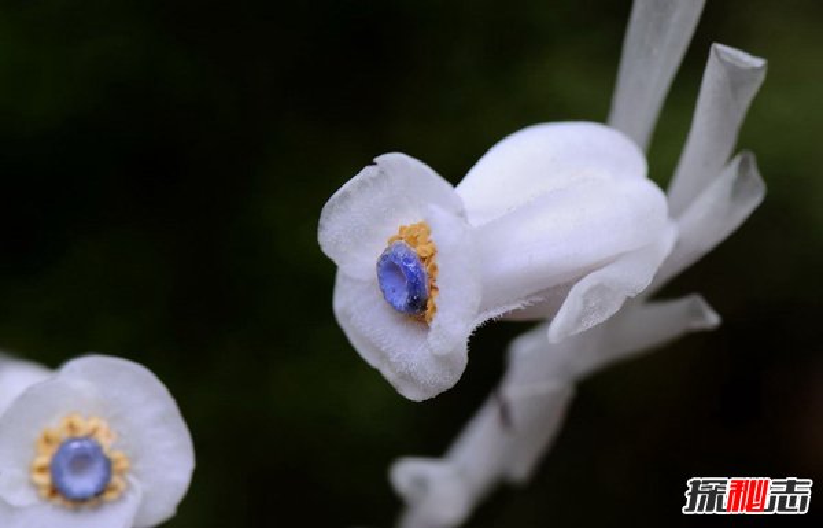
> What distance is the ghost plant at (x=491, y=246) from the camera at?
11.8 centimetres
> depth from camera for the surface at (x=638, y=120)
13.4 centimetres
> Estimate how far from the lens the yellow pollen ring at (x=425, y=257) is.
11.5 centimetres
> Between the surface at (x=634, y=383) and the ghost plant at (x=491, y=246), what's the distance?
5.0 centimetres
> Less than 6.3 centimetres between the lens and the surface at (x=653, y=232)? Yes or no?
no
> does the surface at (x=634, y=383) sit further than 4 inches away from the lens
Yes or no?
yes
